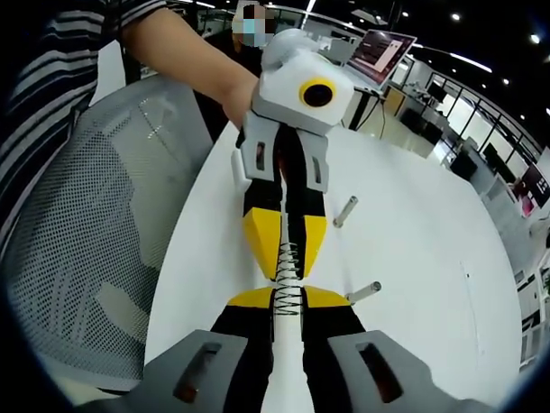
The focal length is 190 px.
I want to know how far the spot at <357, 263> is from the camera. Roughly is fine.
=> Estimated at 24 centimeters.
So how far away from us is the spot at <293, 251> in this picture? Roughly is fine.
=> Looks like 14 centimeters.
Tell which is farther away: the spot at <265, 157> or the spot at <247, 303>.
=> It's the spot at <265, 157>.
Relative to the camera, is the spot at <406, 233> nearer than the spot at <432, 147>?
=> yes
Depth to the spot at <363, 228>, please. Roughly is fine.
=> Close to 29 centimeters.
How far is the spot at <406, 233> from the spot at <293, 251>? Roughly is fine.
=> Close to 28 centimeters.
